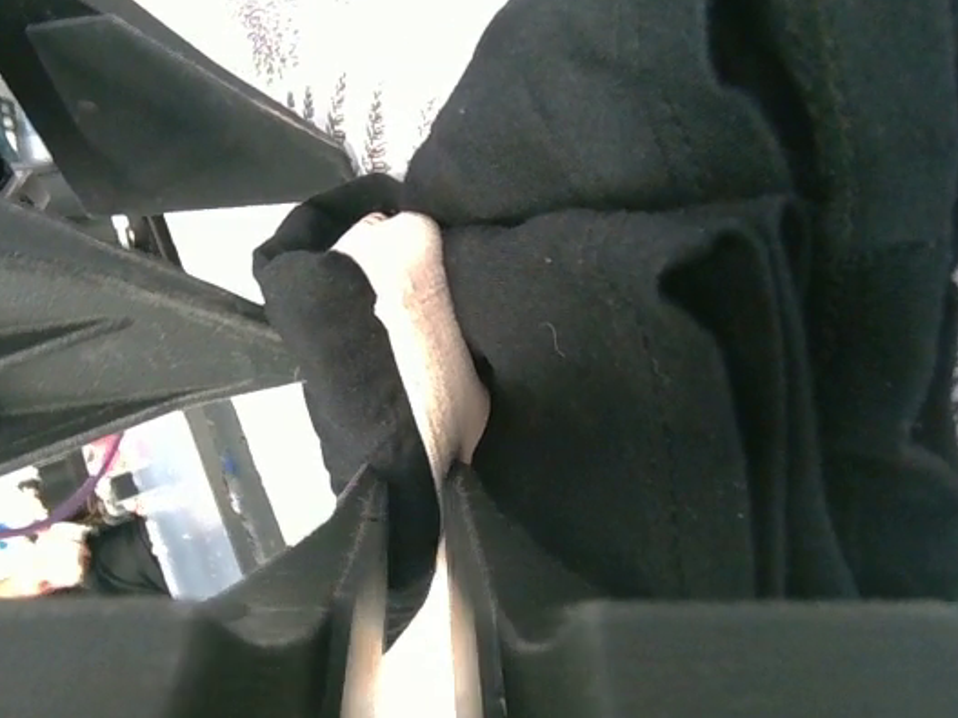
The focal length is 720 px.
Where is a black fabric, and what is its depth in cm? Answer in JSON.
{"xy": [693, 168], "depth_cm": 8.9}
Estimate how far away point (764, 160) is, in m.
0.085
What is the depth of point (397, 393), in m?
0.126
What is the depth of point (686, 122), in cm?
8.7
